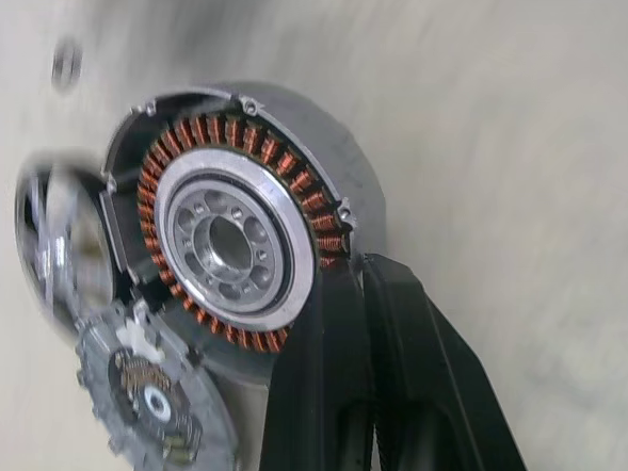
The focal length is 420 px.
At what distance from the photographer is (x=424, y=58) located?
0.13 meters

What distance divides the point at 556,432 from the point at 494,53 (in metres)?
0.11

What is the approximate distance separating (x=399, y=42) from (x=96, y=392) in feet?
0.58

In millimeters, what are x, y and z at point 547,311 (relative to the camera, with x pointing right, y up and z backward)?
(66, -22, -119)

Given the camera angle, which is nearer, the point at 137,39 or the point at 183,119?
the point at 183,119

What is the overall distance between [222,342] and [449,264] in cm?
7.5

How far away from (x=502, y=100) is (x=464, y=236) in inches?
1.61

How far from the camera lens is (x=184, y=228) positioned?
127 millimetres

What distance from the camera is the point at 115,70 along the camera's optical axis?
20.6 centimetres

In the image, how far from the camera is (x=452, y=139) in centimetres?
12.7

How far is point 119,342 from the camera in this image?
0.15 m

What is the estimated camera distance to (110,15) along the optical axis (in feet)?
0.68

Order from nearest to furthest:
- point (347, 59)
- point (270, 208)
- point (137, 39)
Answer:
point (270, 208), point (347, 59), point (137, 39)

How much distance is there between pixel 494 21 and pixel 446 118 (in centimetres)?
3.1

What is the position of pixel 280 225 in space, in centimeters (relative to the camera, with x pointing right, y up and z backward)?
(-0.8, 0.3, -10.8)

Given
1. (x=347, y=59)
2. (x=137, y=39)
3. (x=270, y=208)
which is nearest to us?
(x=270, y=208)

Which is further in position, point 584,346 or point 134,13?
point 134,13

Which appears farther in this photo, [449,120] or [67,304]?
[67,304]

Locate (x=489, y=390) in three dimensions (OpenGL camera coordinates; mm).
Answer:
(26, -23, -61)

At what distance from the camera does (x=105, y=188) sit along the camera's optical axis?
0.451ft

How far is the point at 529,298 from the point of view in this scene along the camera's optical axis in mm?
121

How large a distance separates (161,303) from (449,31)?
12.7 centimetres

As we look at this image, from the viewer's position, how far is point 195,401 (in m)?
0.14
